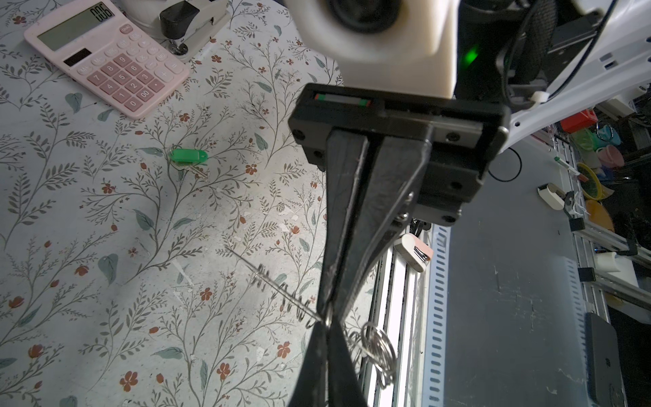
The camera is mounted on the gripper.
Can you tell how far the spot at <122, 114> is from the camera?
0.33 metres

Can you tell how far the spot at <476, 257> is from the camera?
0.46 metres

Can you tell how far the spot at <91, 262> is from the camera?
0.27 metres

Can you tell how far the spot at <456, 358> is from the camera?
0.38 metres

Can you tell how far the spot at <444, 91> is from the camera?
0.10 metres

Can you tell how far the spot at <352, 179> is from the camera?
0.10 metres

